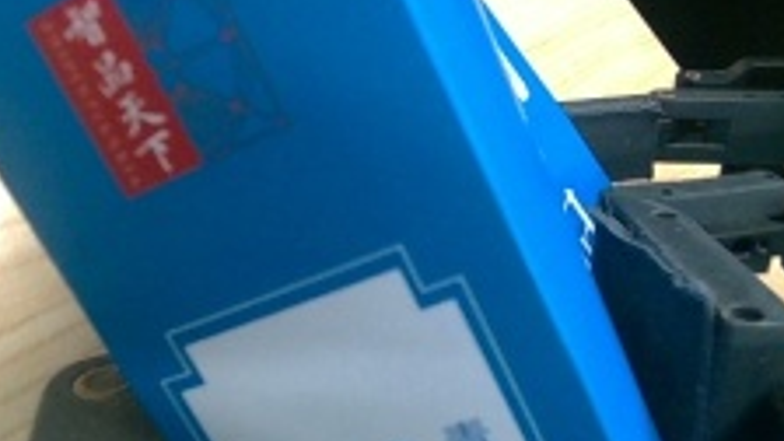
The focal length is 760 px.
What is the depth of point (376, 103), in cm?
5.9
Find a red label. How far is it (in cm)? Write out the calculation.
Location: (82, 33)
Endpoints: (65, 2), (165, 180)
Size in the image = sqrt((165 - 65)**2 + (180 - 2)**2) = 204 px
Physical size ~ 1.4 cm
Depth = focal length * physical size / size in the image = 760 * 1.4 / 204 = 5.2 cm
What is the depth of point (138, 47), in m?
0.052
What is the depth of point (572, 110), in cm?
20.9
